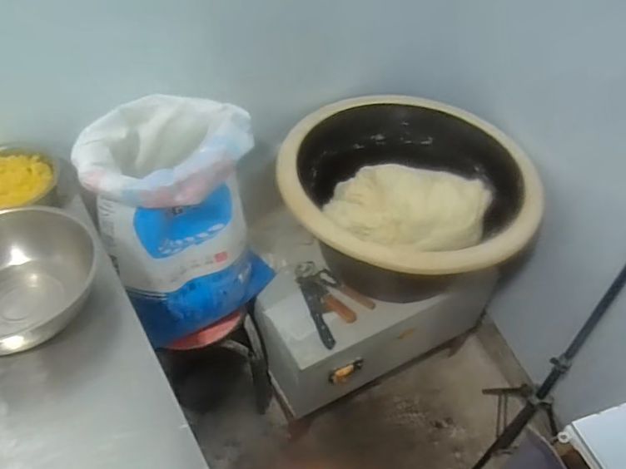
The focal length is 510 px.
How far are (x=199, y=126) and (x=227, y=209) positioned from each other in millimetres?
226

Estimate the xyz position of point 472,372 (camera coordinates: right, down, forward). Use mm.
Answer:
(533, 461, 1692)

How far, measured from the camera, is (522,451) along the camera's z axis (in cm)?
82.3

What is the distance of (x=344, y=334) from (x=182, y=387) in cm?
53.2

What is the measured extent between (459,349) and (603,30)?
3.572ft

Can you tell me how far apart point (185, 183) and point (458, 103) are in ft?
2.524

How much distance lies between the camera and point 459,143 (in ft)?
4.624

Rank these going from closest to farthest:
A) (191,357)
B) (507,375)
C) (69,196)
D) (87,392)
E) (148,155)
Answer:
(87,392), (69,196), (148,155), (191,357), (507,375)

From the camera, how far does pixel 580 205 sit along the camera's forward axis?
1144 millimetres

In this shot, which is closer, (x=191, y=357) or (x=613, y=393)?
(x=613, y=393)

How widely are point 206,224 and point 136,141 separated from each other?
0.838ft

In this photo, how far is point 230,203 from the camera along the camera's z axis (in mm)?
1037

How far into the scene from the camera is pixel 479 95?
4.080 ft

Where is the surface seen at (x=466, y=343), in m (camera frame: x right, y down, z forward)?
(0.519, 0.367, 1.711)

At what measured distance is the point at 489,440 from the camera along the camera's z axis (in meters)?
1.495

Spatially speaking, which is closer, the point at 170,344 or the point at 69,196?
the point at 69,196

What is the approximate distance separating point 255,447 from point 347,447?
276mm

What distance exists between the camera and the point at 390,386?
5.408 ft

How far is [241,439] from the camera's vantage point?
1482 mm

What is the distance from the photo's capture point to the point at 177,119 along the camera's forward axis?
3.631ft

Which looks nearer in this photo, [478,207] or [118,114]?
[118,114]

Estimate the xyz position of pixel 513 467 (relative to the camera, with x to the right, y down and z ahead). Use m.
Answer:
(0.343, 0.400, 0.866)

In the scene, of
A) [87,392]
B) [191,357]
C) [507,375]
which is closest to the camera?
[87,392]
